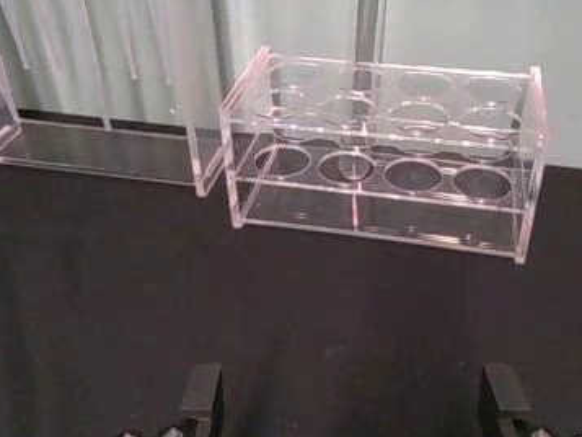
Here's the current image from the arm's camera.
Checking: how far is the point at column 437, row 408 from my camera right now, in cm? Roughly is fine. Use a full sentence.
The point at column 437, row 408 has a depth from the camera of 26 centimeters.

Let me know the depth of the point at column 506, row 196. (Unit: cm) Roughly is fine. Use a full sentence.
Measured from the camera, the point at column 506, row 196 is 34 centimeters away.

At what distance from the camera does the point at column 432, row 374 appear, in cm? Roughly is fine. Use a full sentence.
The camera is separated from the point at column 432, row 374 by 27 centimeters.

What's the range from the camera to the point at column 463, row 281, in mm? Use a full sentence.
The distance between the lens and the point at column 463, row 281 is 310 millimeters.

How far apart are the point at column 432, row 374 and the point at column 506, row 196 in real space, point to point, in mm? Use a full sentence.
Measured in 3D, the distance from the point at column 432, row 374 to the point at column 506, row 196 is 119 millimeters.

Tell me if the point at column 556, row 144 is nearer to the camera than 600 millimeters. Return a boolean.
True

